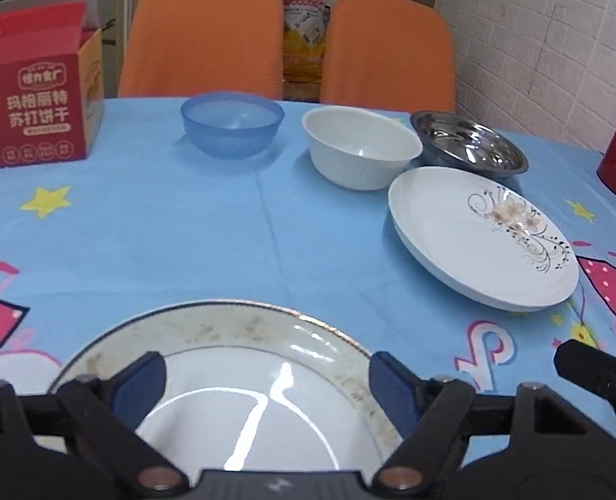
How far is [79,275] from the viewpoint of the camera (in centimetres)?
23.5

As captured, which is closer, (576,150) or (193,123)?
(193,123)

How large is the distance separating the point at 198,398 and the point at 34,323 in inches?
4.43

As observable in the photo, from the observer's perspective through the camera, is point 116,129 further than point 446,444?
Yes

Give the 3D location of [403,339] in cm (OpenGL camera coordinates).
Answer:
(5.9, -5.5, -24.5)

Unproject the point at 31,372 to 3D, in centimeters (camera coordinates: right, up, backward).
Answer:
(-14.7, -6.5, -17.5)

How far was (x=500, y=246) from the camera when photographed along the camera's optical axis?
33.8cm

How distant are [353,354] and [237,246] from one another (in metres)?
0.126

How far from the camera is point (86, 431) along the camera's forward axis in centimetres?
6.7

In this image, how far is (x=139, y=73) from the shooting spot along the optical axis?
78.4 centimetres

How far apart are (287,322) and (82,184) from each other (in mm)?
231

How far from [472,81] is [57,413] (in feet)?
4.168

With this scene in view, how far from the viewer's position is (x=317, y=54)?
3.889 ft

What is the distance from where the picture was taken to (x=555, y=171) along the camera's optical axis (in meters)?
0.520

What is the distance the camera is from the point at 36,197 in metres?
0.287

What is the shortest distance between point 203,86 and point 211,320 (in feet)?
2.505

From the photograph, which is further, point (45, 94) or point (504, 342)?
point (45, 94)

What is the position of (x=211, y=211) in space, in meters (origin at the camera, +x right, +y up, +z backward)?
(-0.074, 0.030, -0.310)

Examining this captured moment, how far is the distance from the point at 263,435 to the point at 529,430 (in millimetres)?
136

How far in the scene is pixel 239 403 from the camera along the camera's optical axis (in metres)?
0.186

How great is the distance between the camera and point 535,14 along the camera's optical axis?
2.569 ft

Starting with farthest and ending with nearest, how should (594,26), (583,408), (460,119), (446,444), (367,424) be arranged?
(594,26) → (460,119) → (583,408) → (367,424) → (446,444)

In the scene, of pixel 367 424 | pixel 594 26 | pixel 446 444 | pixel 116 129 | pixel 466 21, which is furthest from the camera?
pixel 466 21
